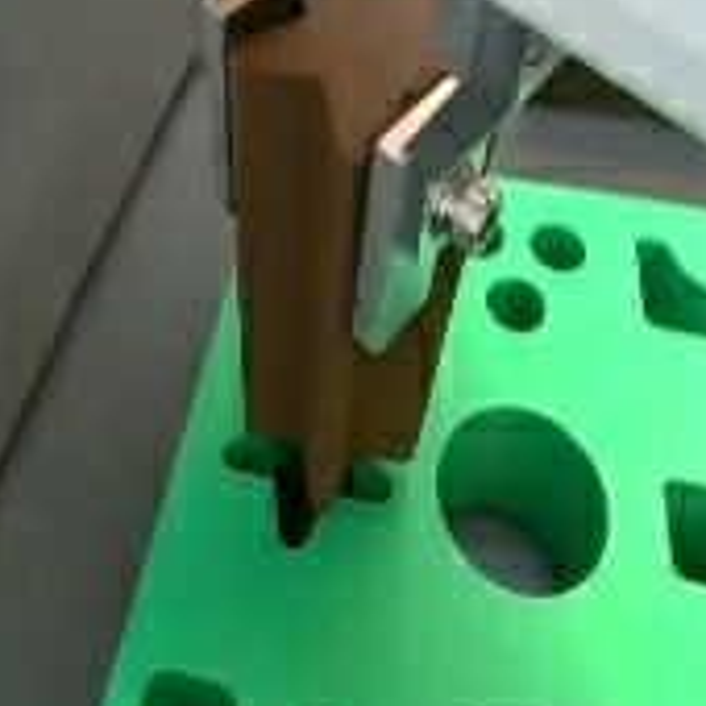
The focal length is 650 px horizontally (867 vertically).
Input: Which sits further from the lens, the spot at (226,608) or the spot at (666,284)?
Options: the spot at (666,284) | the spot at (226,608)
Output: the spot at (666,284)
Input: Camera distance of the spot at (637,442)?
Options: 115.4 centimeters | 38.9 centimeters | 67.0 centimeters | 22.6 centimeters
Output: 22.6 centimeters
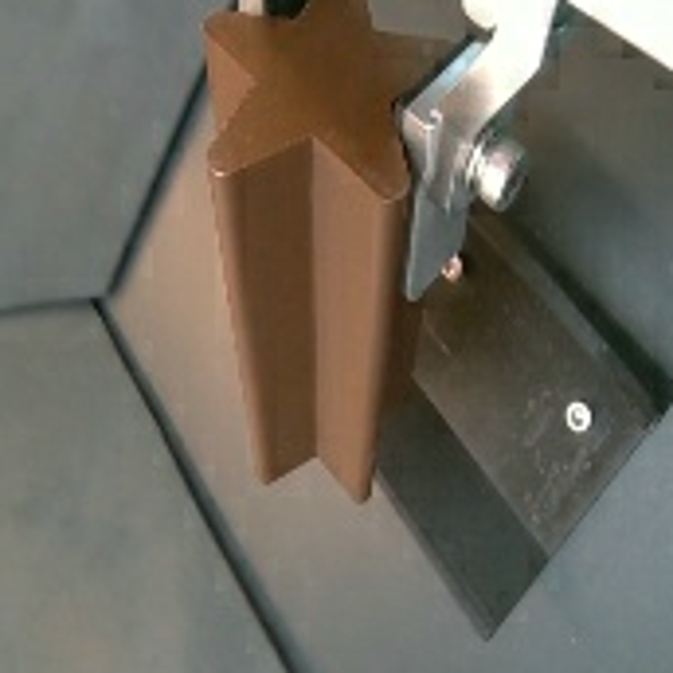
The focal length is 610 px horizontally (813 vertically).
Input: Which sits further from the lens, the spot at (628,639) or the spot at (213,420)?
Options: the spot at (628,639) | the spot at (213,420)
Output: the spot at (213,420)
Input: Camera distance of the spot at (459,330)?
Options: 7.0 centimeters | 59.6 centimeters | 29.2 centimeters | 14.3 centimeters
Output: 29.2 centimeters
